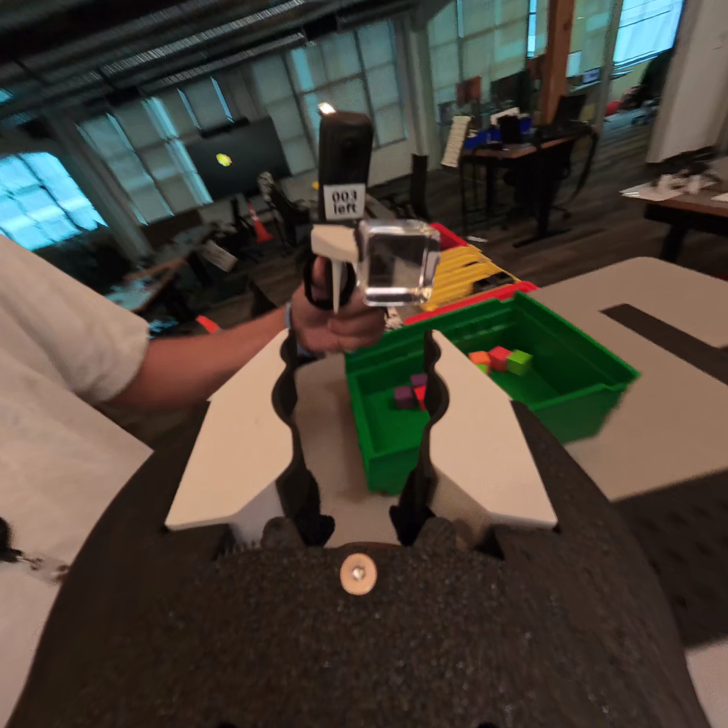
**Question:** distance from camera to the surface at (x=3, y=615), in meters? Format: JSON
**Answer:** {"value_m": 0.19}

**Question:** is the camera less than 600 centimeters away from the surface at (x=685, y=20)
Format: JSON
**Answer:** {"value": true}

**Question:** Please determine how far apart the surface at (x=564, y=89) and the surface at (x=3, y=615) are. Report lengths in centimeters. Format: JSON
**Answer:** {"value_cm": 508}

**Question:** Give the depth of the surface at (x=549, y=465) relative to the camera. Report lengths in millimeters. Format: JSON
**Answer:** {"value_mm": 72}

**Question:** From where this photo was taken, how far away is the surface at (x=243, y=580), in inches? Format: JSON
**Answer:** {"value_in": 2}

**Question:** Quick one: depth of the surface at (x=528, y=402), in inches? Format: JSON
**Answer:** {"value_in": 17}

